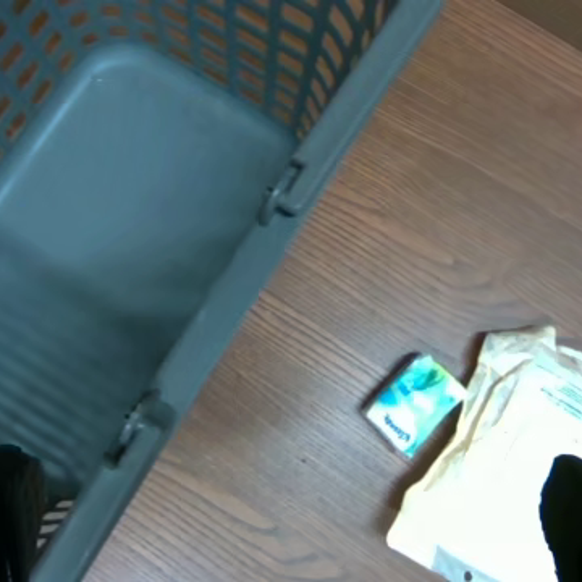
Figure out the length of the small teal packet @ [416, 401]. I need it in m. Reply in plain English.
Around 0.074 m long.

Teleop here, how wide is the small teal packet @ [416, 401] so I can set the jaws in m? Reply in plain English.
Approximately 0.049 m.

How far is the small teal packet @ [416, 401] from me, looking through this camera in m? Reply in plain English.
0.429 m.

